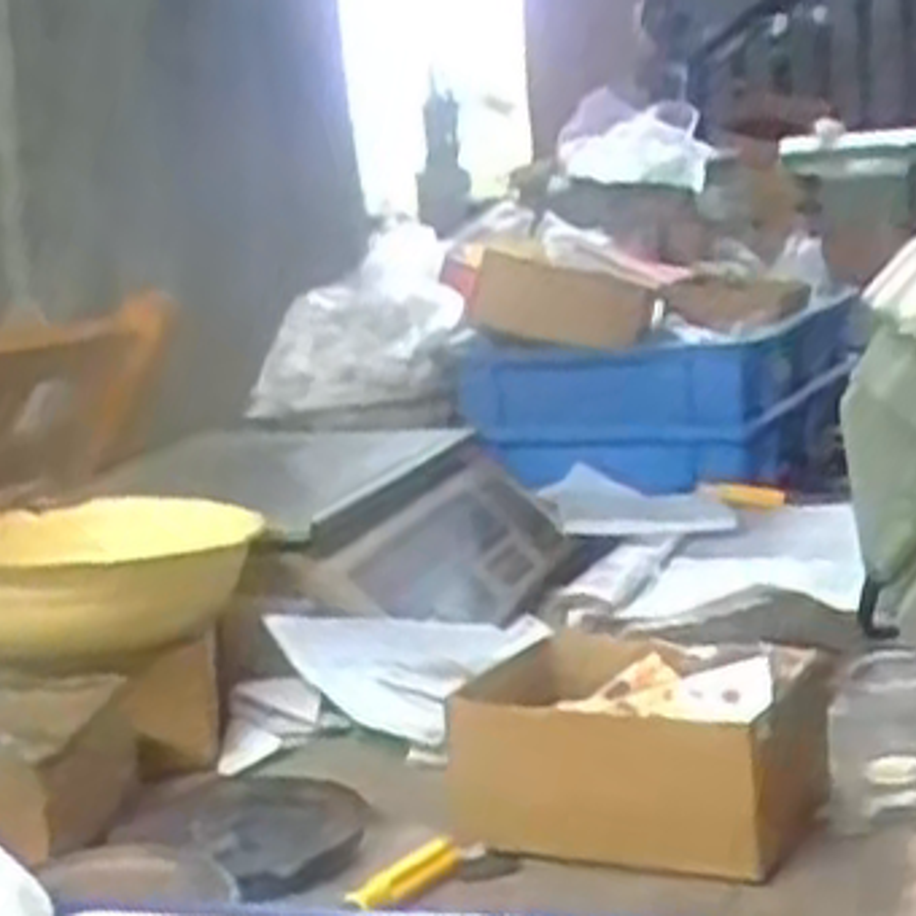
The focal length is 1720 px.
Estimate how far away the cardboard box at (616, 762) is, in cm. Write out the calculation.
Edges: (446, 740), (829, 772)
True size ~ 17.8 cm
Size in pixels = sqrt((829 - 446)**2 + (772 - 740)**2) = 384 px
Distance from the camera = focal length * true size / size in pixels = 1720 * 17.8 / 384 = 79.7 cm
